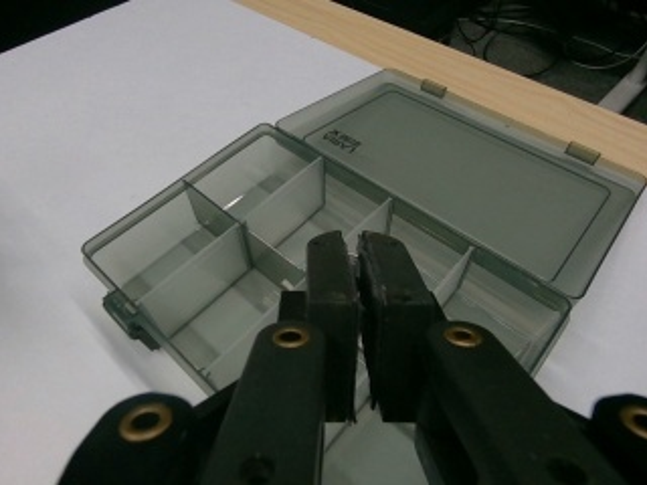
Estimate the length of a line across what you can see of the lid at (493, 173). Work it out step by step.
Actual size ≈ 20.0 cm
Opposite edges: (346, 89), (611, 240)
Size in the image = √((611 − 346)² + (240 − 89)²) = 305 px
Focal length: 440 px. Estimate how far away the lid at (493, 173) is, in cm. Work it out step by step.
Distance = focal length × actual size / size in the image = 440 × 20.0 / 305 = 28.9 cm
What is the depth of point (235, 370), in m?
0.19
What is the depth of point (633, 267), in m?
0.25
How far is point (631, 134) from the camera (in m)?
0.35
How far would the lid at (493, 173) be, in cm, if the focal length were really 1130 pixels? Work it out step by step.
Distance = focal length × actual size / size in the image = 1130 × 20.0 / 305 = 74.1 cm
